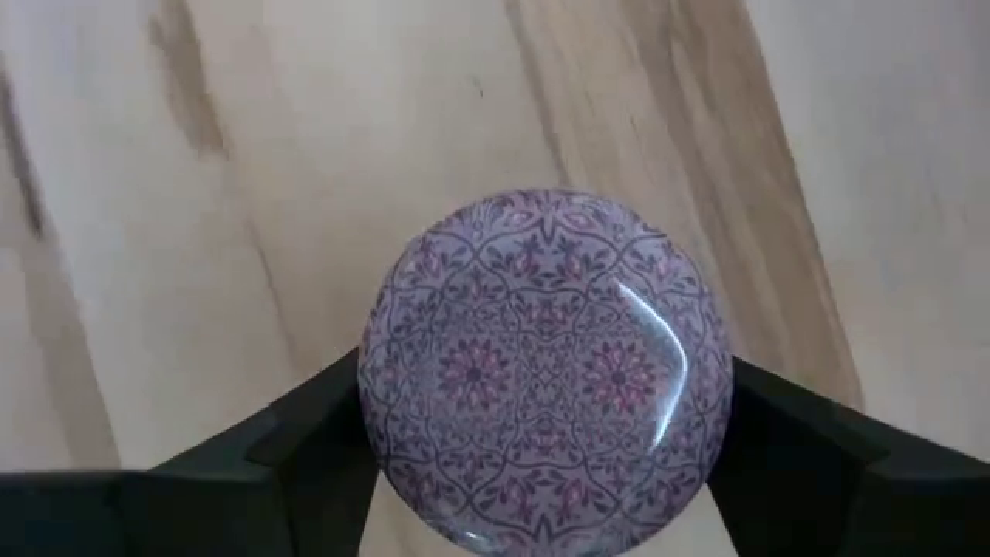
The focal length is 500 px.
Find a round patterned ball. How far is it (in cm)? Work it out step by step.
Location: (545, 369)
Opposite edges: (358, 372), (732, 372)
Span in pixels = 732 - 358 = 374 px
Real span ≈ 5.9 cm
Distance = focal length · real span / span in pixels = 500 · 5.9 / 374 = 7.9 cm
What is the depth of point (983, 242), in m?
0.122
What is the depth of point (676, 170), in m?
0.118
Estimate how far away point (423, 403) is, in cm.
7.6
